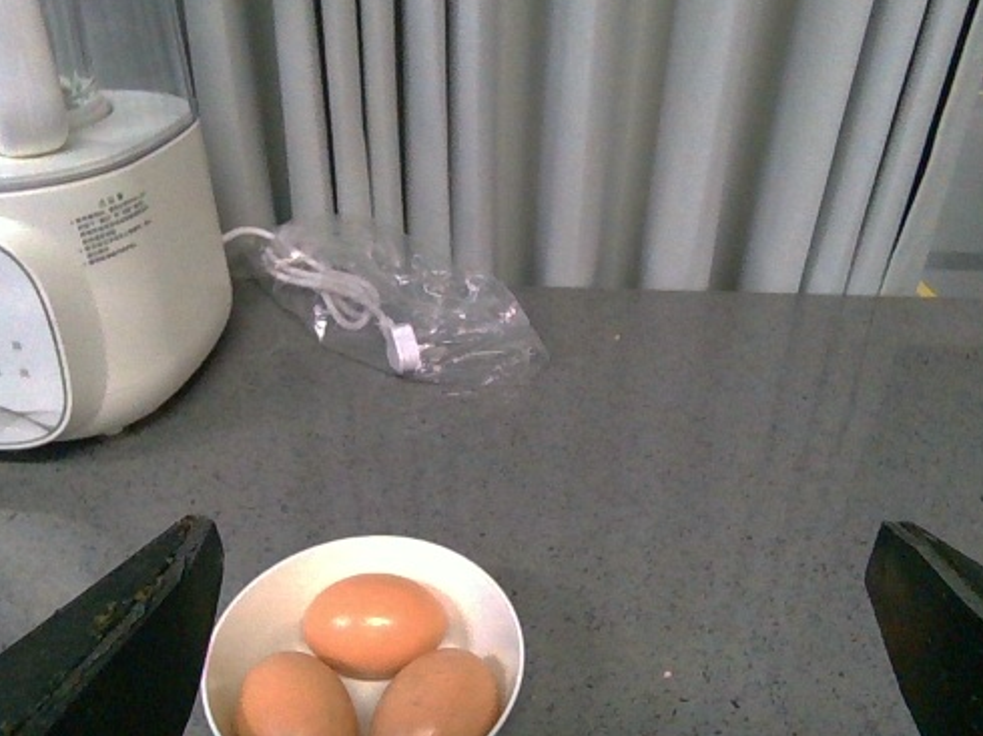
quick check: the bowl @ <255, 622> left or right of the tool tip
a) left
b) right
a)
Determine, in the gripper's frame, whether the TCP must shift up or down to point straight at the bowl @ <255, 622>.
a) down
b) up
a)
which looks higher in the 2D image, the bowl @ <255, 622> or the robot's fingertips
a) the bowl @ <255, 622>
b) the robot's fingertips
b)
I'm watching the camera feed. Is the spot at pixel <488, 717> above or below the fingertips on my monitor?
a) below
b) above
a)
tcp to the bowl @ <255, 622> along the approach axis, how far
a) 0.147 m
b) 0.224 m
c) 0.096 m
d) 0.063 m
a)
